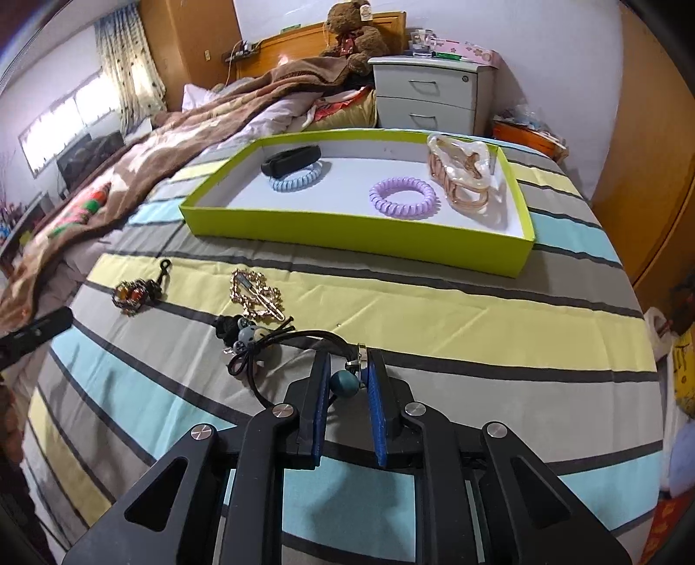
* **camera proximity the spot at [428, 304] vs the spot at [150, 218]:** The spot at [428, 304].
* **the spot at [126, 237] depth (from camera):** 26.0 cm.
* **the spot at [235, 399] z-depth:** 12.7 cm.
